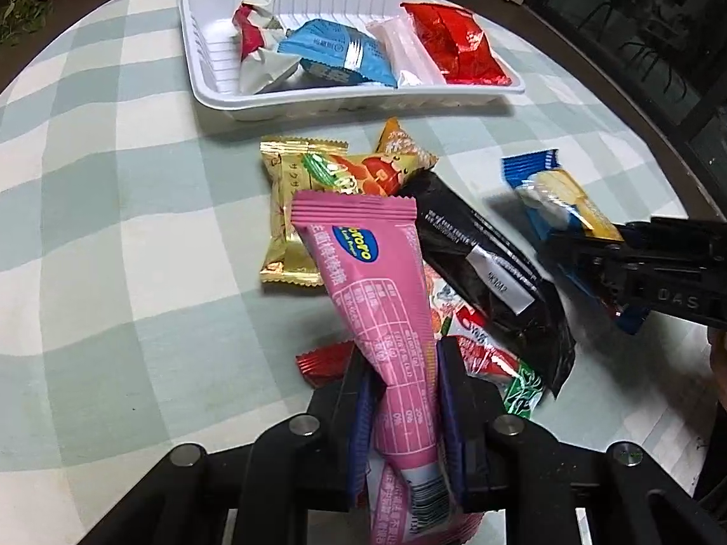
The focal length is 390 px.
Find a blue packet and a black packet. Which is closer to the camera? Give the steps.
Blue packet: at (334, 51), depth: about 23.9 cm
Black packet: at (500, 283), depth: about 20.0 cm
Compare the depths: 20.0 < 23.9
Answer: black packet
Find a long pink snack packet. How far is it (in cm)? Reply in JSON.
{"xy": [362, 246], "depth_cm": 11.4}
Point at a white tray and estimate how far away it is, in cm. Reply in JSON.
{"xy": [214, 42], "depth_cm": 28.0}
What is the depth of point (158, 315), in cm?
15.7
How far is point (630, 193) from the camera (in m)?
0.35
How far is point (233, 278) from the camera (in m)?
0.18
